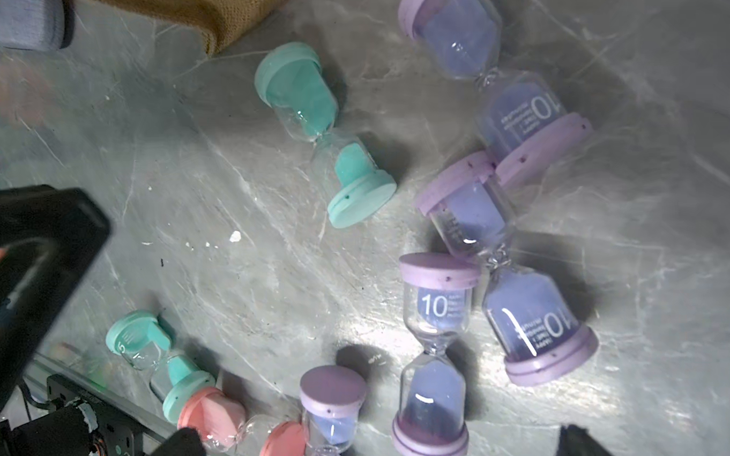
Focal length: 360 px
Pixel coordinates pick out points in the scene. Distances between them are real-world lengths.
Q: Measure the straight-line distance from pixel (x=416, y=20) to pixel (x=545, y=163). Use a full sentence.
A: In the real scene, pixel (x=416, y=20) and pixel (x=545, y=163) are separated by 8.9 centimetres, point to point.
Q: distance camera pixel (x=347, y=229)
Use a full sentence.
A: The z-distance from the camera to pixel (x=347, y=229) is 24.9 centimetres.
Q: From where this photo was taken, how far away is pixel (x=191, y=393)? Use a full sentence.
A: From the lens, pixel (x=191, y=393) is about 29.8 centimetres away.
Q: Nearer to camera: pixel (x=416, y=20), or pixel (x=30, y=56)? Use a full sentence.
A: Of pixel (x=416, y=20) and pixel (x=30, y=56), the camera is closer to pixel (x=416, y=20).
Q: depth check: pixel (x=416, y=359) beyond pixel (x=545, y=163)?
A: yes
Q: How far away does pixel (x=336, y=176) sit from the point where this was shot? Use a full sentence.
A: From the lens, pixel (x=336, y=176) is about 23.5 centimetres away.
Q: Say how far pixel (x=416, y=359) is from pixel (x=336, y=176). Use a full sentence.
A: The estimated distance from pixel (x=336, y=176) to pixel (x=416, y=359) is 11.7 centimetres.
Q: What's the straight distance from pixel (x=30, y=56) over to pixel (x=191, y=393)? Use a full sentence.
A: The real-world distance between pixel (x=30, y=56) and pixel (x=191, y=393) is approximately 44.1 centimetres.
